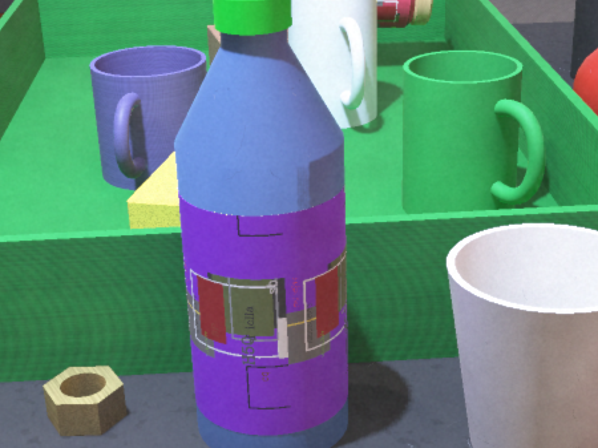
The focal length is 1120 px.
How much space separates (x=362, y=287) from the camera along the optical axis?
1.757ft

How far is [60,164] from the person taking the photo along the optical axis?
0.815m

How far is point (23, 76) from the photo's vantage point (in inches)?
38.22

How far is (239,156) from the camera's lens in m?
0.424

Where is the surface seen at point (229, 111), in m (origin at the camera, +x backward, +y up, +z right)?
(-0.426, 0.043, -0.026)

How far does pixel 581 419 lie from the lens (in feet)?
1.460

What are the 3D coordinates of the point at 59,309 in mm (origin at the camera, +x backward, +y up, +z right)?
(-531, -40, -114)

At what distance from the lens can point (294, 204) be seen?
431mm

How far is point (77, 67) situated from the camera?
3.451 ft

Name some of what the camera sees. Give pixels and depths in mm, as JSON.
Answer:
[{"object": "mug", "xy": [338, 45], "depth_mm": 840}]

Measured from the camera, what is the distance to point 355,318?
21.33 inches
